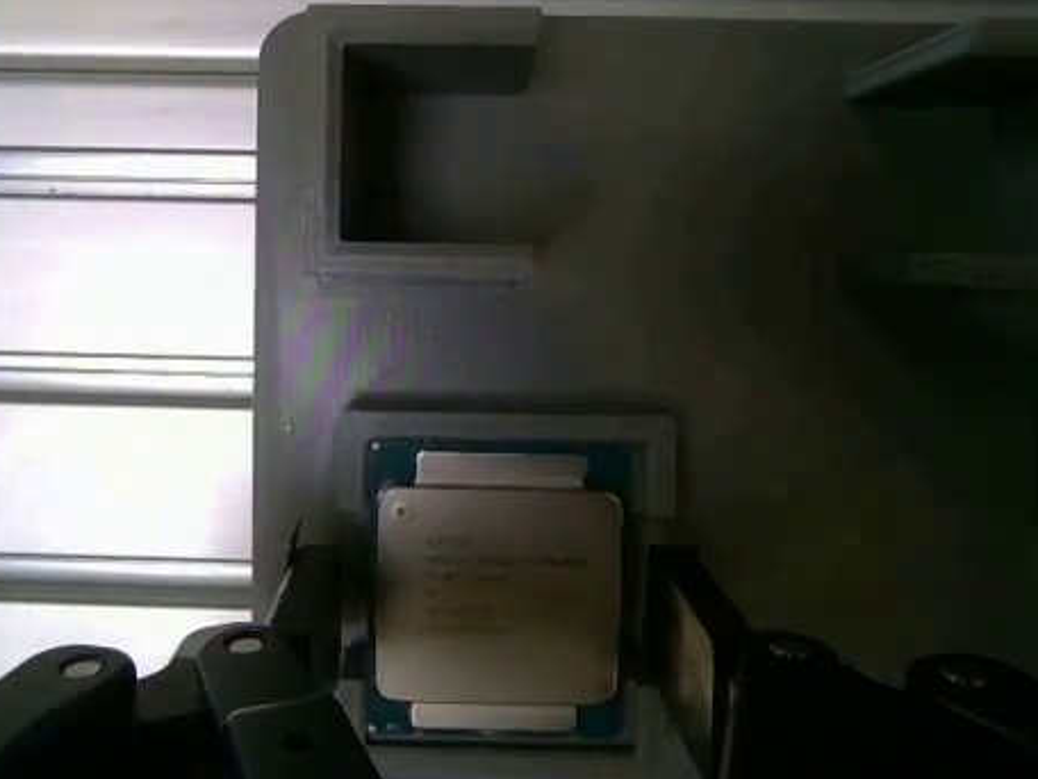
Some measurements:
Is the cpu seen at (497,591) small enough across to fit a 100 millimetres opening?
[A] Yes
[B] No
A
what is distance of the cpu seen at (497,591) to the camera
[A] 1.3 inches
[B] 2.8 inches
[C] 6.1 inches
C
